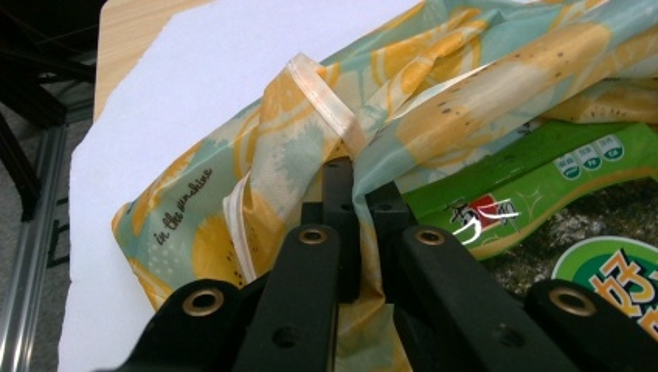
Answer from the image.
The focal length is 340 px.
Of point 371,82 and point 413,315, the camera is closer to point 413,315.
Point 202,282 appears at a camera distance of 6.5 centimetres.
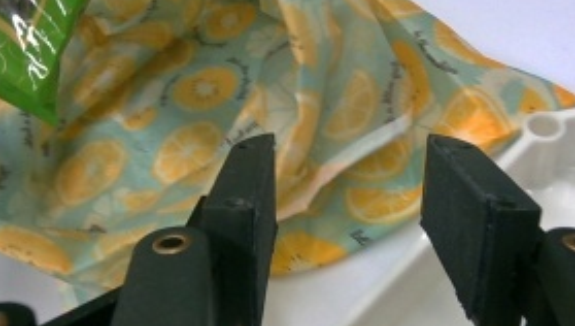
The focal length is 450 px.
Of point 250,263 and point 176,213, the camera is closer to point 250,263.
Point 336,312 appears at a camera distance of 20.2 centimetres.
